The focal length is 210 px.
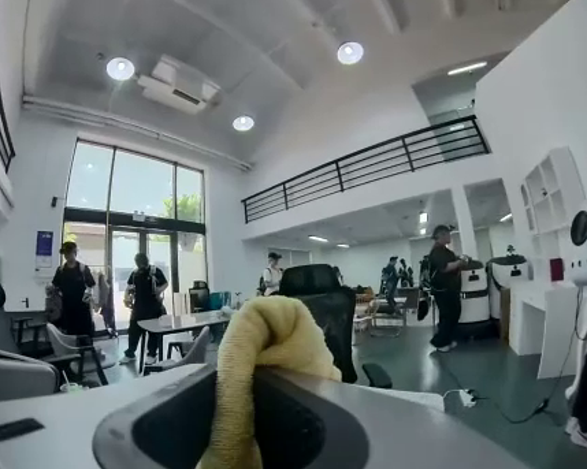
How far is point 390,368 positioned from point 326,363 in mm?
2650

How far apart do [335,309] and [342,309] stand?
3.9 centimetres

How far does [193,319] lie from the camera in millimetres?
1734

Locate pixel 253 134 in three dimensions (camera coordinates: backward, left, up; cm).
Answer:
(-615.1, 111.4, 313.8)

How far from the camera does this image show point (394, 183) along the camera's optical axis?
157.30 inches

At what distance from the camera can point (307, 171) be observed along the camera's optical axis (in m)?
5.14

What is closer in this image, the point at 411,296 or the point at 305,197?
the point at 411,296

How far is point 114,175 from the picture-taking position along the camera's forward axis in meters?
3.45

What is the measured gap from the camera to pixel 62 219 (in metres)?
2.26

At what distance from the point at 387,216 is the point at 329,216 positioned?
141.5 centimetres

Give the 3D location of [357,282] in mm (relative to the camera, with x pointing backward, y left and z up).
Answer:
(-6169, -1954, -1385)

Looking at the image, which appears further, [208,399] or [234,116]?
[234,116]

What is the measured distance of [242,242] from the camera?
5.90m

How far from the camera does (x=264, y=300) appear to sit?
0.335 ft

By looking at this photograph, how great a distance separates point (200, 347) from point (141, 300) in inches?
71.72

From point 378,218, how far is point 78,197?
650.1cm

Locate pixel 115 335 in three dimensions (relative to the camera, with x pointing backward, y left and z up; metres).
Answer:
(-2.680, 3.321, -1.910)

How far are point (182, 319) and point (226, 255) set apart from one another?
3.67 meters

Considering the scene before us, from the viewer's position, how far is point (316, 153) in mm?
5075

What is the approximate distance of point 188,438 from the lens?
0.05m

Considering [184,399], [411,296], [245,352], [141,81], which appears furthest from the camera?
[411,296]

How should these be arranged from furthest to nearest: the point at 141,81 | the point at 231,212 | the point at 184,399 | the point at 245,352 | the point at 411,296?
the point at 231,212
the point at 411,296
the point at 141,81
the point at 245,352
the point at 184,399

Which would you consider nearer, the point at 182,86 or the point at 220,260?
the point at 182,86
